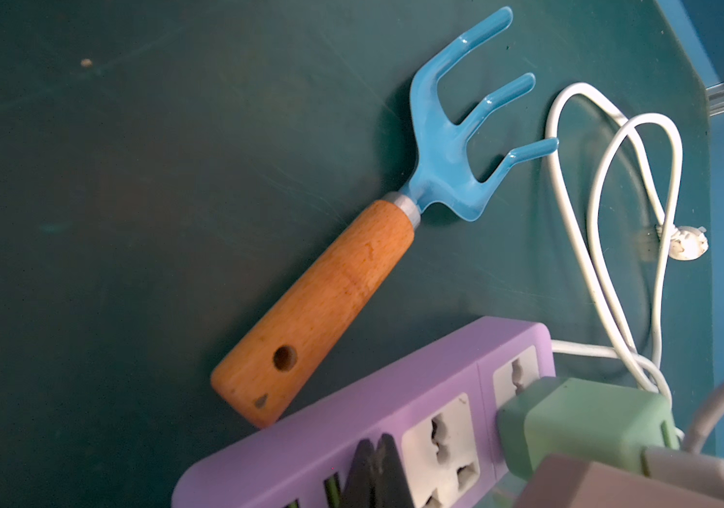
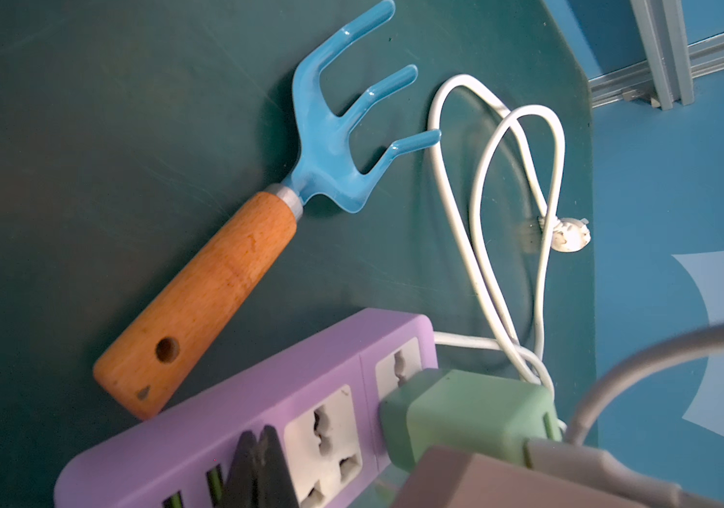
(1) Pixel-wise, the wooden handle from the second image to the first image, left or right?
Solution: right
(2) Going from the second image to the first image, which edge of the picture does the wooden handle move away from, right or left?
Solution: left
